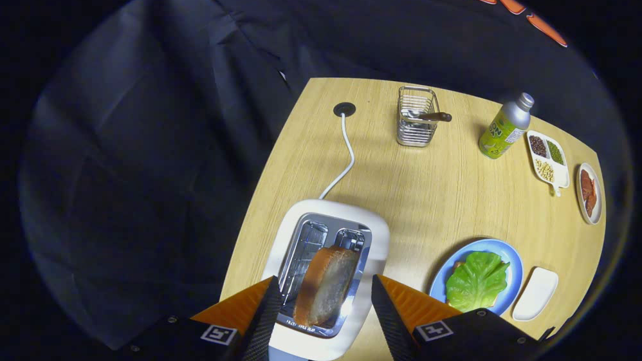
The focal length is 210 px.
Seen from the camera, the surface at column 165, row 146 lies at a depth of 487mm.
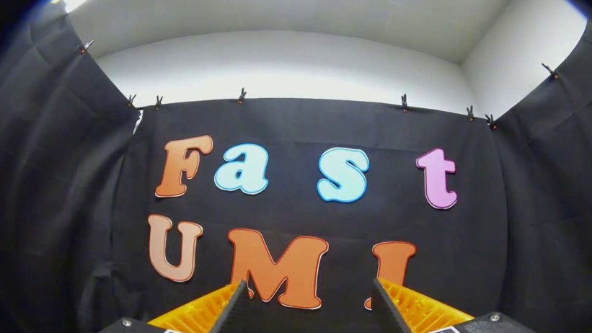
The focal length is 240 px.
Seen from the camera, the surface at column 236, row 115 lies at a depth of 1029mm.
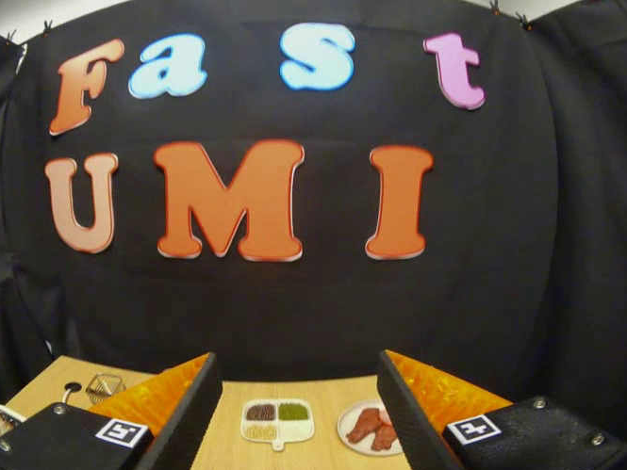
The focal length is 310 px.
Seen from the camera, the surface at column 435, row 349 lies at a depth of 793mm.
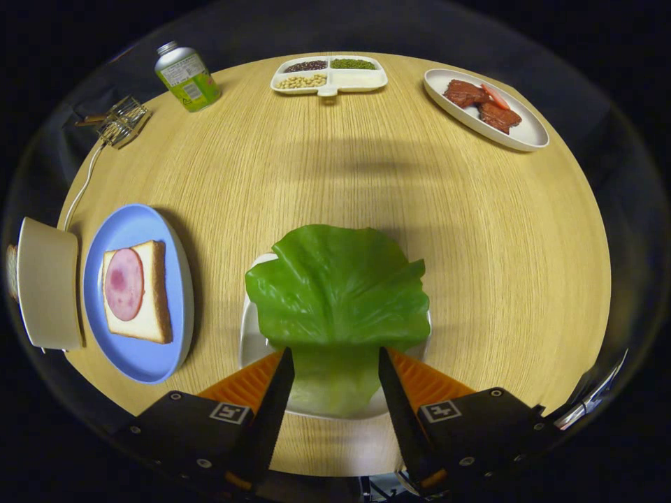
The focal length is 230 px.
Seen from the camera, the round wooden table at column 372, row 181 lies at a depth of 193mm.
